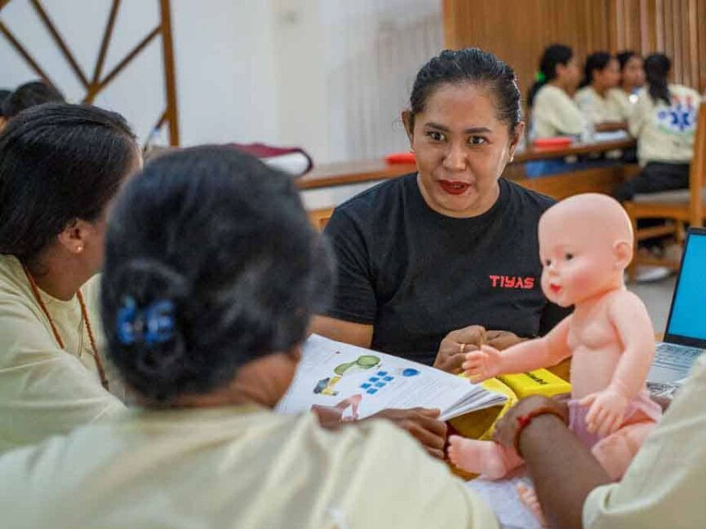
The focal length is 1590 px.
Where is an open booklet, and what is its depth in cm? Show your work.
Pixel: (376, 384)
Edges: (297, 375), (505, 398)
Size in pixels = √((505 − 297)² + (398 − 375)²) = 209 px
Real size ≈ 26.4 cm
Distance from the camera = focal length × real size ÷ size in pixels = 1590 × 26.4 ÷ 209 = 200.8 cm
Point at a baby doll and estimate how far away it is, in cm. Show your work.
Pixel: (582, 337)
Edges: (529, 500), (603, 196)
Size in pixels = √((603 − 529)² + (500 − 196)²) = 313 px
Real size ≈ 34.3 cm
Distance from the camera = focal length × real size ÷ size in pixels = 1590 × 34.3 ÷ 313 = 174.2 cm
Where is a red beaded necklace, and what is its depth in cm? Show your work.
Pixel: (55, 328)
Edges: (21, 264), (109, 389)
Size in pixels = √((109 − 21)² + (389 − 264)²) = 153 px
Real size ≈ 20.4 cm
Distance from the camera = focal length × real size ÷ size in pixels = 1590 × 20.4 ÷ 153 = 212.0 cm
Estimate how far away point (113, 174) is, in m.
1.973
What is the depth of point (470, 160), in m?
2.369
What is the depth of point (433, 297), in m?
2.362
